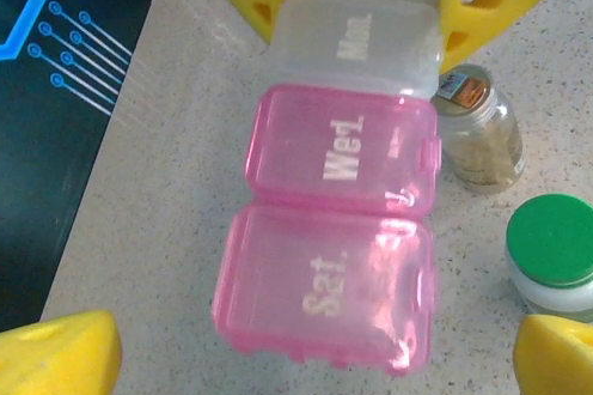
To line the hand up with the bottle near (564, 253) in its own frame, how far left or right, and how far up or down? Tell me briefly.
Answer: Move the gripper 10.5 cm right and 4.6 cm down.
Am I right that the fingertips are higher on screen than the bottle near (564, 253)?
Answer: No.
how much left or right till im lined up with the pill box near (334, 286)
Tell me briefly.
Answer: Should be 0.3 cm right.
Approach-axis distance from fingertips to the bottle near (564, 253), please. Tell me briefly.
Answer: Roughly 9.1 cm ahead of the tips.
